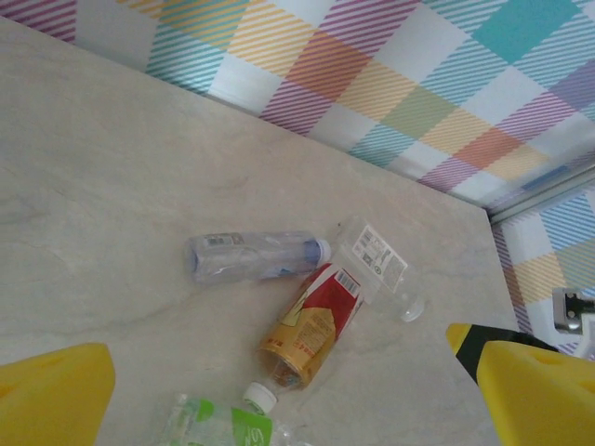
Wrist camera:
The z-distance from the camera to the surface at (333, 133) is 24.2 inches.
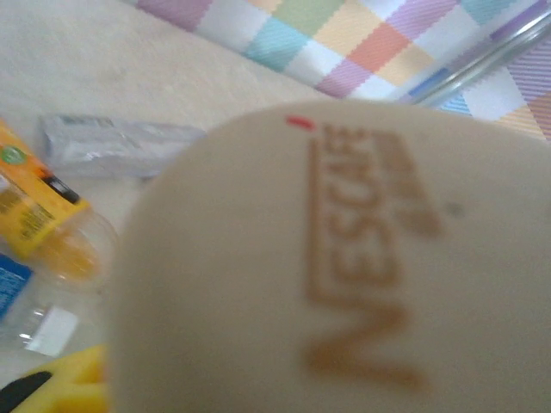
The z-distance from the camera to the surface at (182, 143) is 13.9 inches.
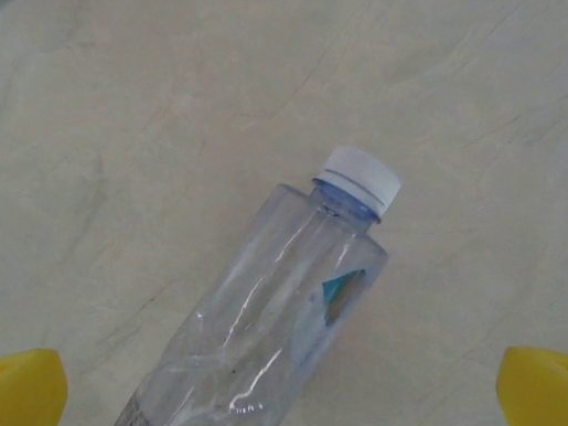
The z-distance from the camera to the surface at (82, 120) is 9.2 inches.
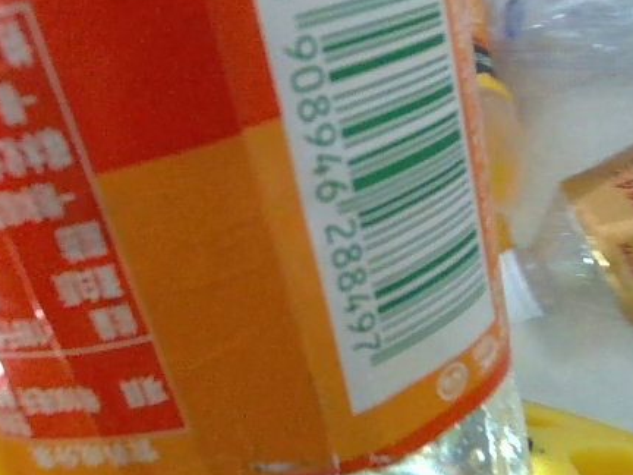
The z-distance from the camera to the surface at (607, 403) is 9.7 inches.
